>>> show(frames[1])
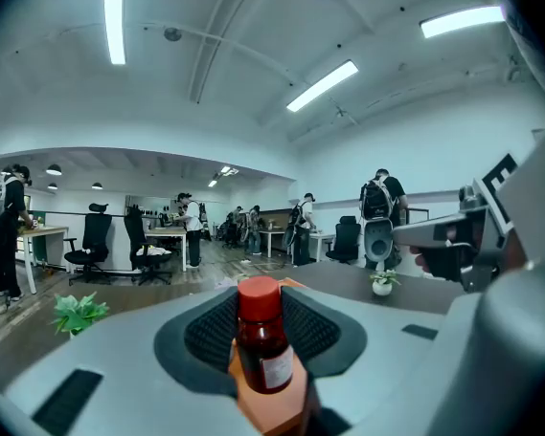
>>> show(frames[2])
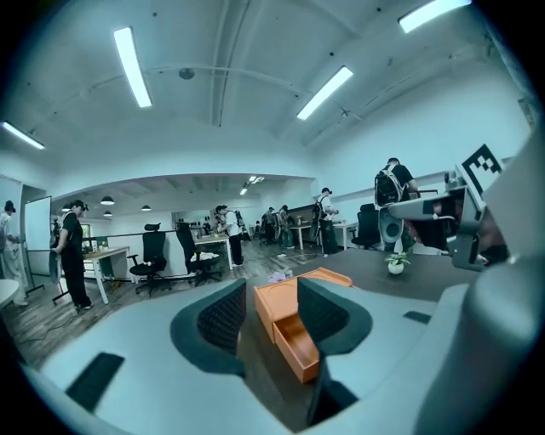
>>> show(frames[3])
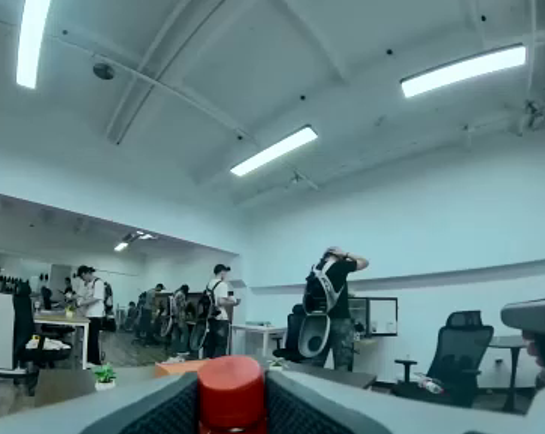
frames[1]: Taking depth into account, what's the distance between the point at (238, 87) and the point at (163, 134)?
Approx. 1.61 m.

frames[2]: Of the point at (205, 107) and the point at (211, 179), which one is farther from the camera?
The point at (211, 179).

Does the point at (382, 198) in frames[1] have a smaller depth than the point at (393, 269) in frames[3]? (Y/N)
Y.

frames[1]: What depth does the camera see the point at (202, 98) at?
Approx. 2.15 m.

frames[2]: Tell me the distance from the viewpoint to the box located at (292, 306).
Approx. 0.26 m.

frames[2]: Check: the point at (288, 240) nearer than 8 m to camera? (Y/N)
Y.

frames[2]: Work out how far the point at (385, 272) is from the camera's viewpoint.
Approx. 0.42 m.

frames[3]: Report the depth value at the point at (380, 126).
Approx. 2.97 m.

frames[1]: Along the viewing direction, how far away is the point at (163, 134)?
Approx. 1.95 m.

